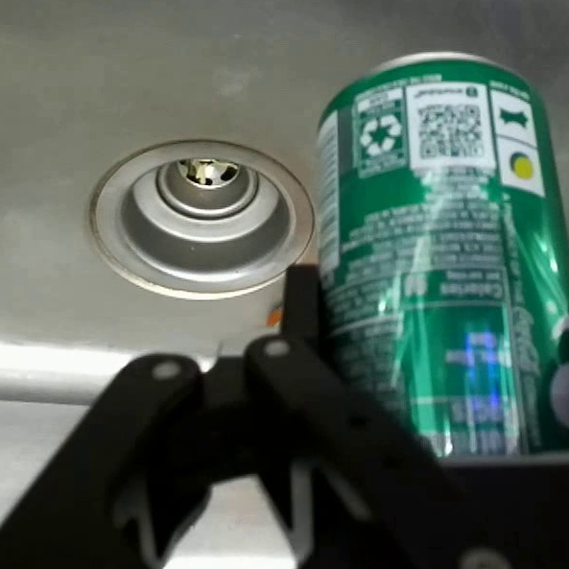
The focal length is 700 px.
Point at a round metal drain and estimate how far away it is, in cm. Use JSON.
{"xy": [200, 206], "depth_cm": 41.1}
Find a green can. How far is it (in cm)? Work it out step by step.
Position in the image: (442, 254)
Edges: (323, 281), (566, 241)
Apparent span = √((566 - 323)² + (281 - 241)²) = 246 px
Real span ≈ 5.1 cm
Distance = focal length × real span / apparent span = 700 × 5.1 / 246 = 14.5 cm
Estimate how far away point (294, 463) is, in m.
0.10
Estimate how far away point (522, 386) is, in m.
0.13
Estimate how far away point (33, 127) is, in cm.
31.0
